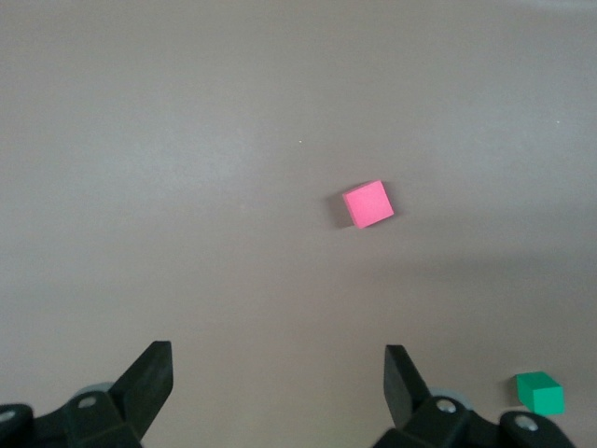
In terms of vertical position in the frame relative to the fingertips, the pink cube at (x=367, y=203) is further up.
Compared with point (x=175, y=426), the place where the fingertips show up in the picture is higher.
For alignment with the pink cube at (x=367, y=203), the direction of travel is right.
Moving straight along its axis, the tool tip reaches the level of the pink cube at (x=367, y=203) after 16.2 inches.
